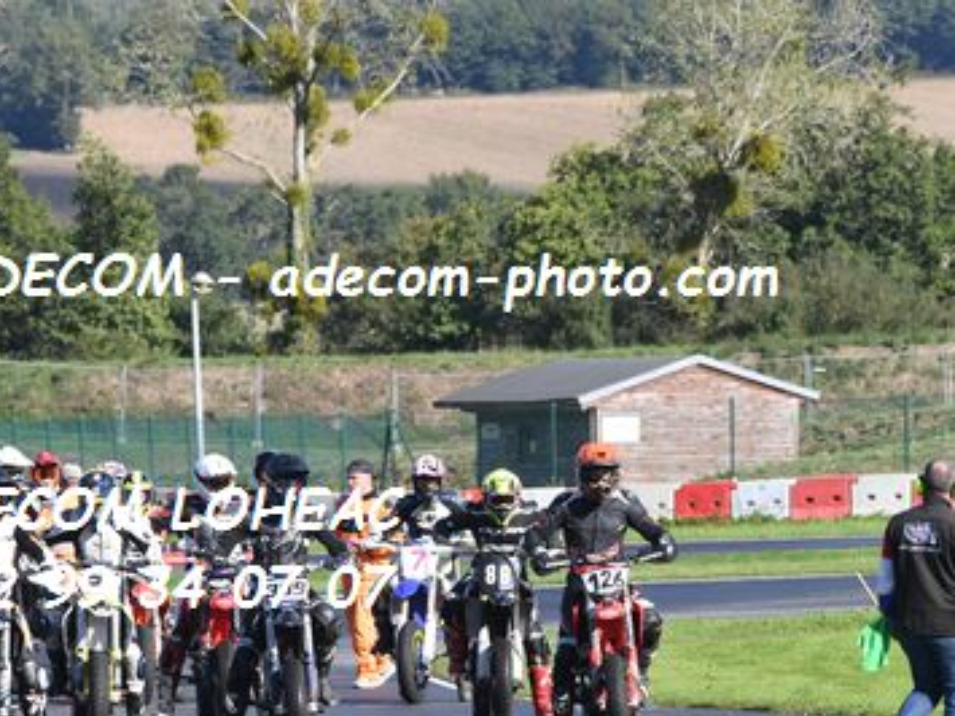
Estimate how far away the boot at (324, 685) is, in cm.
6750.0
